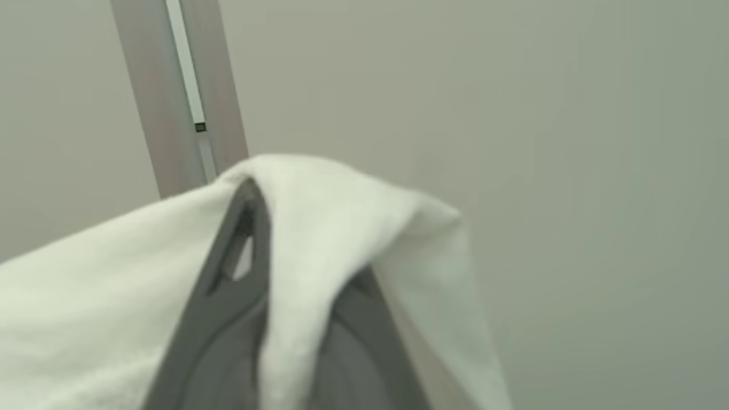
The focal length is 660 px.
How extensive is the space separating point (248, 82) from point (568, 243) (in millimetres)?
259

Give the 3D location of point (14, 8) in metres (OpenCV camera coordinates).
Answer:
(-0.257, -0.144, 0.444)

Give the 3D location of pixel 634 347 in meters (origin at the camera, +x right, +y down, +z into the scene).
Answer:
(0.197, 0.104, 0.537)

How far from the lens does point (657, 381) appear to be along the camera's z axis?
1.791 feet

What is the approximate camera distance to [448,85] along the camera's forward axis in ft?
1.537

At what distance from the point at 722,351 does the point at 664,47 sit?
9.16 inches

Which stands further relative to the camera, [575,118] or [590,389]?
[590,389]

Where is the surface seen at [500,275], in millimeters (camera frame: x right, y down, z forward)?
(98, 51, 519)

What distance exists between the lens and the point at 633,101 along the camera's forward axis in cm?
47.0

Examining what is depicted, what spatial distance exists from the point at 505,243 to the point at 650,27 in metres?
0.176

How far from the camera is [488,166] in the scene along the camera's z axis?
49.0 centimetres

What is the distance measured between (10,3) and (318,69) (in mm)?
234

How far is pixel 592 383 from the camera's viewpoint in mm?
549

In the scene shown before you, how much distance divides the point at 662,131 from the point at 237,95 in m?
0.293

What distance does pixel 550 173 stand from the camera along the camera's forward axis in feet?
1.608

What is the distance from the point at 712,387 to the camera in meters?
0.546

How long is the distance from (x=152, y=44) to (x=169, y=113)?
2.09 inches

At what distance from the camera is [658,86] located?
18.32 inches

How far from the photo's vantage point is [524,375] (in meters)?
0.549
